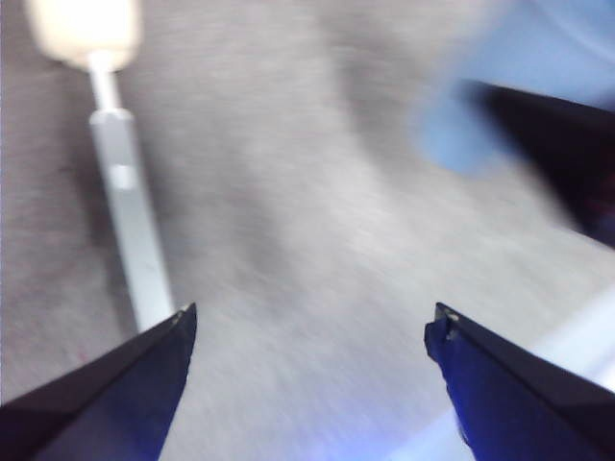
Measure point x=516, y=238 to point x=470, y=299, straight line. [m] 0.083 meters
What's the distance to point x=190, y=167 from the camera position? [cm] 28.9 centimeters
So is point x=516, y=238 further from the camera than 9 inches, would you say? yes
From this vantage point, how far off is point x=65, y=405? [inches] 2.5 inches
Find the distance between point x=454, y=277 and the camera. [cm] 35.2 centimeters
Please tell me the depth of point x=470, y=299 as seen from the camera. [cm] 35.2 centimeters
